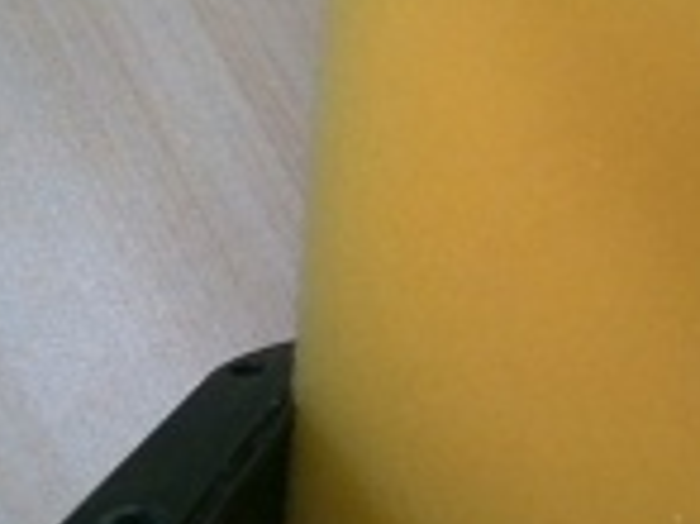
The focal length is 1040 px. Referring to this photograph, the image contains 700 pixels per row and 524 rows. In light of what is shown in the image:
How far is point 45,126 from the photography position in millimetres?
145

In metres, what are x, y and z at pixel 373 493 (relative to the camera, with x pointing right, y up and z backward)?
(0.002, -0.018, -0.080)

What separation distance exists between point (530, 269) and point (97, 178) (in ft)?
0.256

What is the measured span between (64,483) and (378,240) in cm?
6.8

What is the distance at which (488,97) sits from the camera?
82mm

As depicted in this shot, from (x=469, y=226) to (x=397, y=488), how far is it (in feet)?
0.068

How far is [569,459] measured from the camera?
76 mm

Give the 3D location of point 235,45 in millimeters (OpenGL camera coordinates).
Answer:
(-14, 28, -142)

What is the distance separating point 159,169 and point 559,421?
3.07 inches

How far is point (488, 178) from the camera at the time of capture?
81 mm

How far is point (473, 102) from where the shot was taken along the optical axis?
82 millimetres

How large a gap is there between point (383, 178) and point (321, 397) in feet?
0.058

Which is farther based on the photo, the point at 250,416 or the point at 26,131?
the point at 26,131

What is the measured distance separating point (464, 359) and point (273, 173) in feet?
0.205

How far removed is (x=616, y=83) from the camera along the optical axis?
0.260 ft

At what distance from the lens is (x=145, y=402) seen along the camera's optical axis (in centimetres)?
13.3

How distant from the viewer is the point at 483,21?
8.3 cm

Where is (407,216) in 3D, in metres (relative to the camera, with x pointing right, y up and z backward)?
(0.005, 0.003, -0.082)

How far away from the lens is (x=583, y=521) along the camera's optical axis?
2.96 inches
